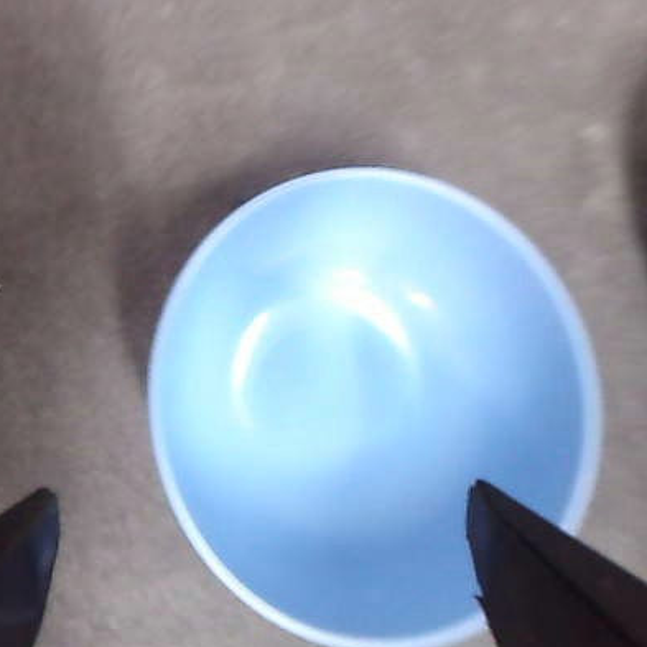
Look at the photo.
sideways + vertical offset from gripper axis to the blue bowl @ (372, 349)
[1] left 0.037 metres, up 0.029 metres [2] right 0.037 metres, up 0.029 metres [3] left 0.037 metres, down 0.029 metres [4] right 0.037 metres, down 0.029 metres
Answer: [4] right 0.037 metres, down 0.029 metres
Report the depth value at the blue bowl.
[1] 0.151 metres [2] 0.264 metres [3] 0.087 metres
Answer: [2] 0.264 metres
